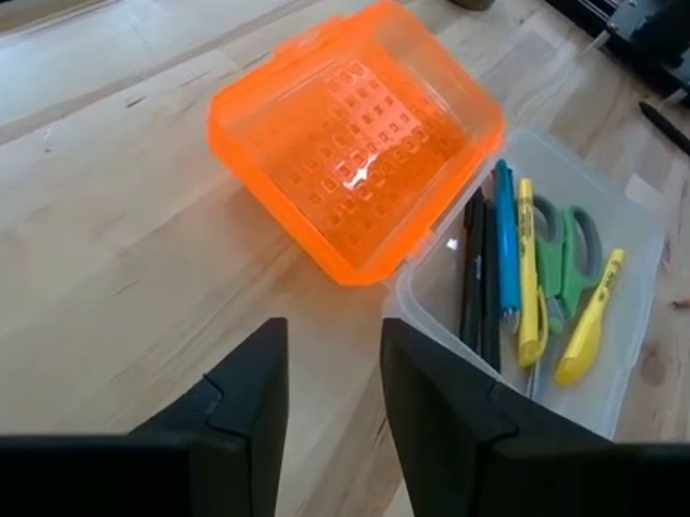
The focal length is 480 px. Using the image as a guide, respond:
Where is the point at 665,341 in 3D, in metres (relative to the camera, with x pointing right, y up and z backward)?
(0.232, -0.061, -0.374)

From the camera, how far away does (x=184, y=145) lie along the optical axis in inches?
11.42

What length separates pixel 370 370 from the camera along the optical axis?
0.26 metres

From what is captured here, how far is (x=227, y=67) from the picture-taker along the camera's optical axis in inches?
13.43

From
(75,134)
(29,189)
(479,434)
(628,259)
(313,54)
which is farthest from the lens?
(628,259)

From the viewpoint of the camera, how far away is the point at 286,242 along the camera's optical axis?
284 mm

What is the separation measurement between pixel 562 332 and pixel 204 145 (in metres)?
0.26

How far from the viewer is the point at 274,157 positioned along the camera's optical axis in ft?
0.98

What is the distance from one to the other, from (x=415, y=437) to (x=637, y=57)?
664 millimetres

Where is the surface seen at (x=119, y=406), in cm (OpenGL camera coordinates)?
(-9.9, -6.5, -20.3)

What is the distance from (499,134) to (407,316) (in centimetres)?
17.7

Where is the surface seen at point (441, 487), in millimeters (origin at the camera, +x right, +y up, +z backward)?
(14, -35, -74)

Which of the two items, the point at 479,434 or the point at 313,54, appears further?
the point at 313,54

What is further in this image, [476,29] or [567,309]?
[476,29]

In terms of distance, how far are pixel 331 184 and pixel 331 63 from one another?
0.10m

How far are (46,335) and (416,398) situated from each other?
19.2cm

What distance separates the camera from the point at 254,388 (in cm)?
7.1

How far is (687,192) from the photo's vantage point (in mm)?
506

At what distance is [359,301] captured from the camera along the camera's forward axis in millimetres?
283

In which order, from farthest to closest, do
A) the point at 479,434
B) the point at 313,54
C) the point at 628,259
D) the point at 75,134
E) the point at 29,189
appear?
the point at 628,259 → the point at 313,54 → the point at 75,134 → the point at 29,189 → the point at 479,434

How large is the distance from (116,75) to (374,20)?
0.19 m

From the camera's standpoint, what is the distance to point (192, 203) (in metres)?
0.27

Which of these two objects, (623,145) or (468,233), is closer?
(468,233)
